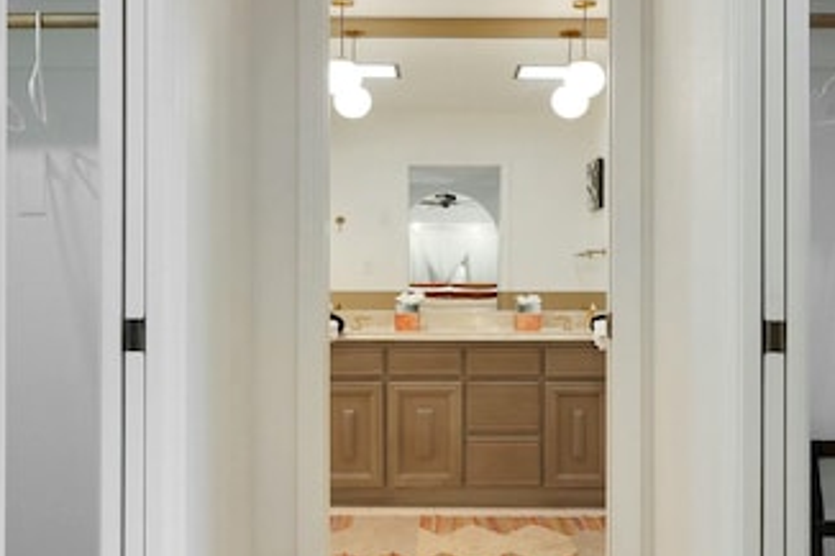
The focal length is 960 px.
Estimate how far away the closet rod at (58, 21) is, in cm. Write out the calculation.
Endpoints: (6, 21), (98, 21)
Real span ≈ 24.6 cm
Span in the image = 98 − 6 = 92 px
Depth = focal length × real span ÷ span in the image = 960 × 24.6 ÷ 92 = 256.7 cm
